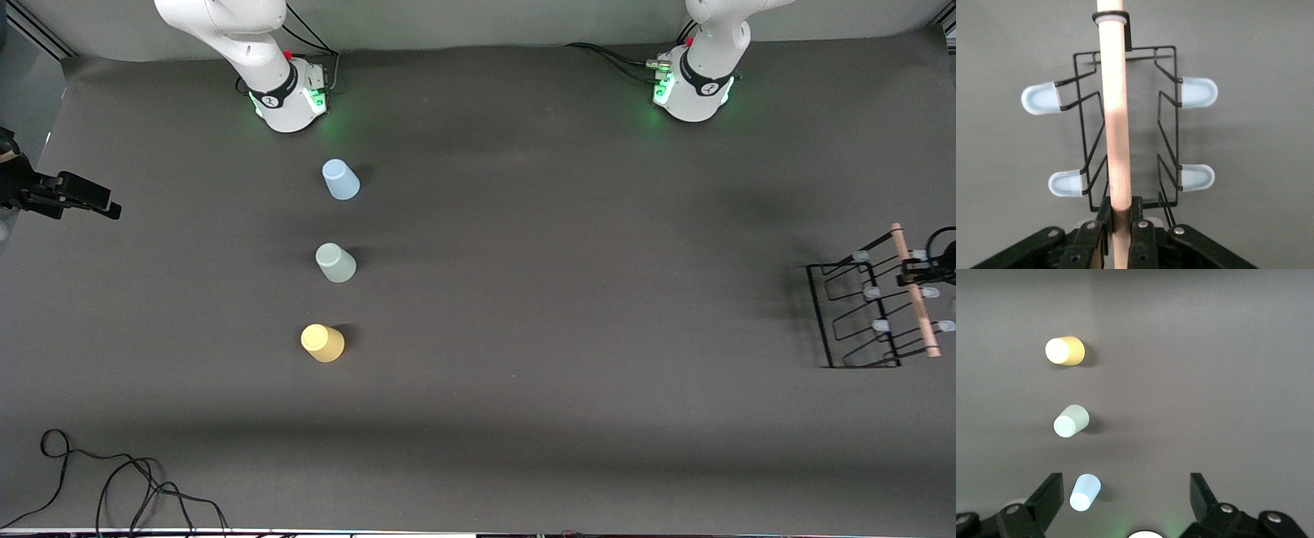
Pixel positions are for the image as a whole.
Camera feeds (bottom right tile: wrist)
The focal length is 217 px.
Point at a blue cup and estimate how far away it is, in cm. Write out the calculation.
Pixel: (1085, 492)
Opposite edges: (1076, 510), (1093, 475)
Span in the image = sqrt((1093 - 1076)**2 + (510 - 475)**2) = 39 px
True span ~ 10.5 cm
Depth = focal length * true span / span in the image = 217 * 10.5 / 39 = 58.4 cm
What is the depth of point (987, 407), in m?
0.627
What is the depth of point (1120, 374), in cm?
58.1
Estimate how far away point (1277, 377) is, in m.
0.556
